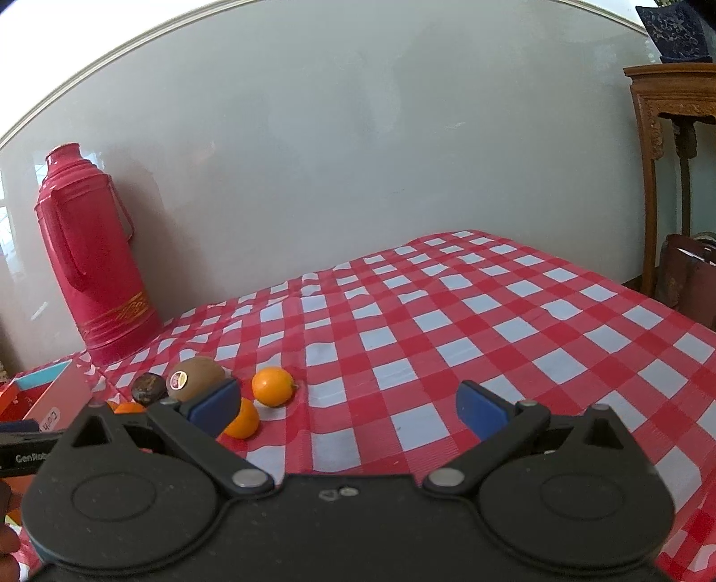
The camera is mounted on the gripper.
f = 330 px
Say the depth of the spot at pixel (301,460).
The distance between the lens and the spot at pixel (301,460) is 188 millimetres.

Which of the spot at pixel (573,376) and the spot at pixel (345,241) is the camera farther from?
Comparing how far the spot at pixel (573,376) and the spot at pixel (345,241) are from the camera, the farther is the spot at pixel (345,241).

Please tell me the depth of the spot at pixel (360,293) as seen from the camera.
The estimated depth of the spot at pixel (360,293) from the camera is 425 millimetres.

